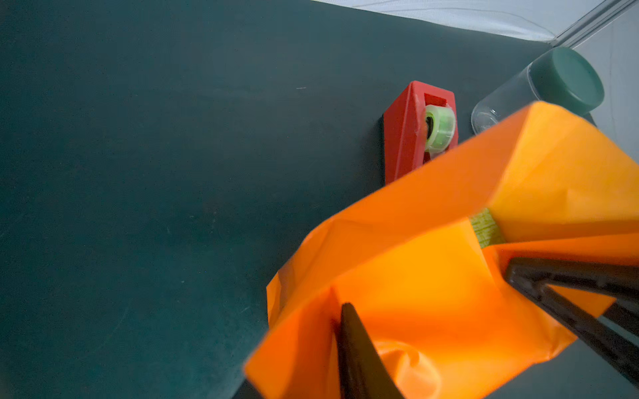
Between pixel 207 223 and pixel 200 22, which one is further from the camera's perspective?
pixel 200 22

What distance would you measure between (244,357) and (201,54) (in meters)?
0.314

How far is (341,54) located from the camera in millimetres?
333

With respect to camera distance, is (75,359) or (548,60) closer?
(75,359)

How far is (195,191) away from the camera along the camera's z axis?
227mm

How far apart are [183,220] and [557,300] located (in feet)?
0.889

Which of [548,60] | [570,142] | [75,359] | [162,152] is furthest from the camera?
[548,60]

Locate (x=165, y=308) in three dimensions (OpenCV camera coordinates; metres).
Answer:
(-0.131, 0.094, 0.193)

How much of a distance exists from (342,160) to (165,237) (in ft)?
0.669

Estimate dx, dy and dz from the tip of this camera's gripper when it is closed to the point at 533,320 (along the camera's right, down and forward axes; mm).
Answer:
(122, 16, 31)

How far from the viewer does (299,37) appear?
1.054 ft

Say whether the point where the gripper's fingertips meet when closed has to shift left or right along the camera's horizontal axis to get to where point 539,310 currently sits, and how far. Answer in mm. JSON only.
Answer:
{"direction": "right", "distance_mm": 126}

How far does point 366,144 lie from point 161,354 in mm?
291

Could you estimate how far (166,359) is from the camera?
18.4cm

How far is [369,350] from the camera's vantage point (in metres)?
0.068

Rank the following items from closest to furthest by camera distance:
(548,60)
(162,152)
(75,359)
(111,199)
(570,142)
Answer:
(570,142) < (75,359) < (111,199) < (162,152) < (548,60)

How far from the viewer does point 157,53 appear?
25.9cm

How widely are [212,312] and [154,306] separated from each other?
0.157ft

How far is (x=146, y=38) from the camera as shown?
261mm

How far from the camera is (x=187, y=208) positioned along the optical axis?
0.220 m

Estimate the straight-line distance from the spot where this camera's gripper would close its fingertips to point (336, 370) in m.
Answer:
0.021

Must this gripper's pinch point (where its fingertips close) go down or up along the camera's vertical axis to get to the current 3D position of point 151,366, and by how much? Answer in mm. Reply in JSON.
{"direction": "down", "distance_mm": 81}

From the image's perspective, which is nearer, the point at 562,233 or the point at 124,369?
the point at 562,233

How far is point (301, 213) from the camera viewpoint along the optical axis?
24.8 cm

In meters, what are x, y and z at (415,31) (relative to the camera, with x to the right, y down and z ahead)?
(0.175, -0.267, 0.395)

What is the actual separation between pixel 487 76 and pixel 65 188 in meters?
0.612

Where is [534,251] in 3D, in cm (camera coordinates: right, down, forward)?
(12.1, 3.0, 12.3)
